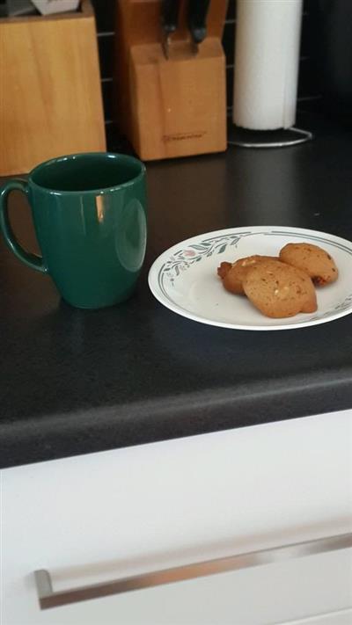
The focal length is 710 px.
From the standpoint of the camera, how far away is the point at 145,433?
0.51m

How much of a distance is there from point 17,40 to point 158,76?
19 cm

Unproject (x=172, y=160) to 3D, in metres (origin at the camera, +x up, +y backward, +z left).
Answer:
(0.21, -0.99, 0.01)

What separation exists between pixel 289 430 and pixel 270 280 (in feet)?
0.40

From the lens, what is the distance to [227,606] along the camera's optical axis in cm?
65

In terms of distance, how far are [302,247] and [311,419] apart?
166mm

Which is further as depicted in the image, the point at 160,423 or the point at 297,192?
the point at 297,192

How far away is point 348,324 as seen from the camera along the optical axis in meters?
0.58

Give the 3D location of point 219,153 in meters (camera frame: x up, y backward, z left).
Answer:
(0.23, -1.01, -0.06)

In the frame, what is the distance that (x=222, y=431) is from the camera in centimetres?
53

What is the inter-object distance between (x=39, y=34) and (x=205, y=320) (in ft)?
1.60

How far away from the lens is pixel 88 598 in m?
0.57

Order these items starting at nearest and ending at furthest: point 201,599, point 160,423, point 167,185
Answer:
point 160,423
point 201,599
point 167,185

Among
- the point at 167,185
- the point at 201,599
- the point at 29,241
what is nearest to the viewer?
the point at 201,599

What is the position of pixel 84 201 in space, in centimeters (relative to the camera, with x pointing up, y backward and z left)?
(9, -57, 7)

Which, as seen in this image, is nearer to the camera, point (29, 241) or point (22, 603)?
point (22, 603)

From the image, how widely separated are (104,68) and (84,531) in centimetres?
75

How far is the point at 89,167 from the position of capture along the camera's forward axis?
66cm

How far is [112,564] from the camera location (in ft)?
1.91

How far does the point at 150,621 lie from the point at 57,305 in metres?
0.30

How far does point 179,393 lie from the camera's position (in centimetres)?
51

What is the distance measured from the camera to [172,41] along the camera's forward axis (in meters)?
0.94

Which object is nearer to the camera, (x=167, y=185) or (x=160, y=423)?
(x=160, y=423)
